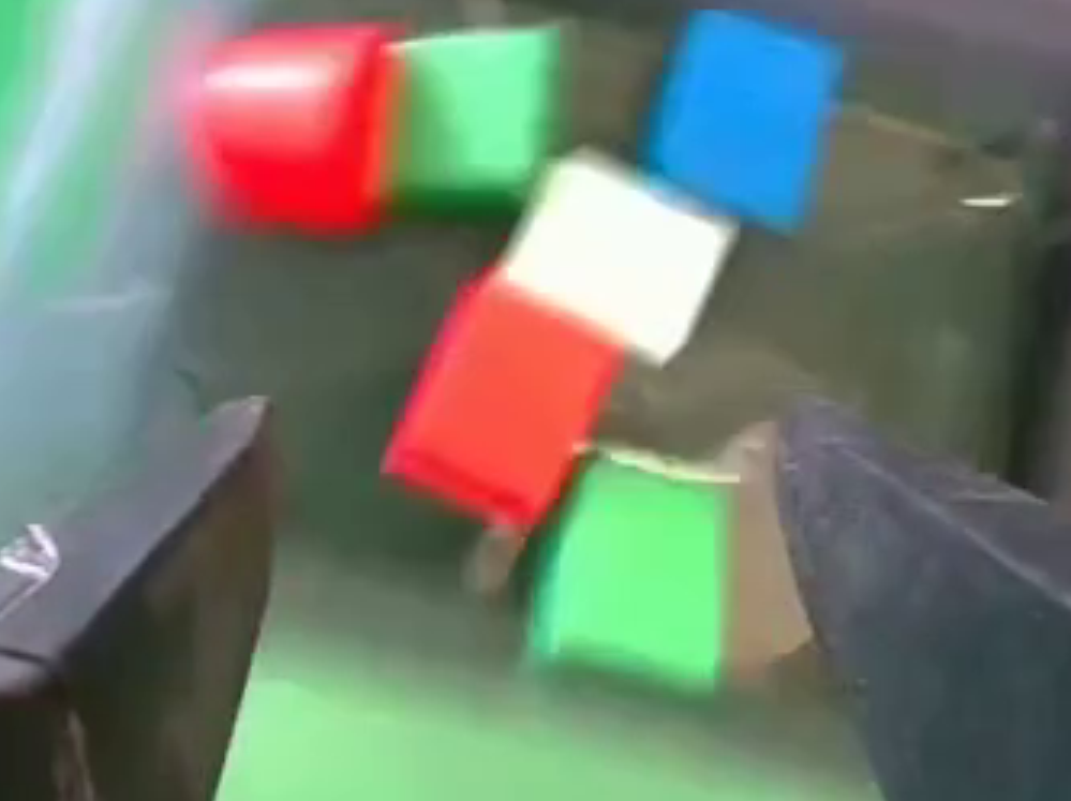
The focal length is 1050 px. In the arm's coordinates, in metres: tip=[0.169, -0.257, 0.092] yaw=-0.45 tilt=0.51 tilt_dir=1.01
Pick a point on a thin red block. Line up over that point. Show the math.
Thin red block: pixel (509, 394)
Where the gripper would land: (485, 445)
Offset right in the image ≈ 0.005 m
Offset up in the image ≈ 0.009 m
Image right, in the arm's axes = (cos(yaw), sin(yaw)) = (cos(-0.45), sin(-0.45)) = (0.900, -0.435)
Image up, in the arm's axes = (-sin(yaw), cos(yaw)) = (0.435, 0.900)
Move = offset right × image right + offset up × image up = 0.005 × (0.900, -0.435) + 0.009 × (0.435, 0.900) = (0.008, 0.006) m
New position = tip + move = (0.169, -0.257) + (0.008, 0.006) = (0.177, -0.251) m
Length of the move = √(0.008² + 0.006²) = 0.010 m
Lined up already (within 0.02 m)? 0.010 < 0.02, so yes
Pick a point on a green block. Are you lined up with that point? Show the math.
Green block: pixel (631, 599)
Where the gripper would land: (485, 445)
Offset right in the image ≈ 0.028 m
Offset up in the image ≈ -0.029 m
Image right, in the arm's axes = (cos(yaw), sin(yaw)) = (cos(-0.45), sin(-0.45)) = (0.900, -0.435)
Image up, in the arm's axes = (-sin(yaw), cos(yaw)) = (0.435, 0.900)
Move = offset right × image right + offset up × image up = 0.028 × (0.900, -0.435) + (-0.029) × (0.435, 0.900) = (0.013, -0.038) m
New position = tip + move = (0.169, -0.257) + (0.013, -0.038) = (0.182, -0.295) m
Length of the move = √(0.013² + (-0.038)²) = 0.040 m
Lined up (within 0.02 m)? 0.040 ≥ 0.02, so no
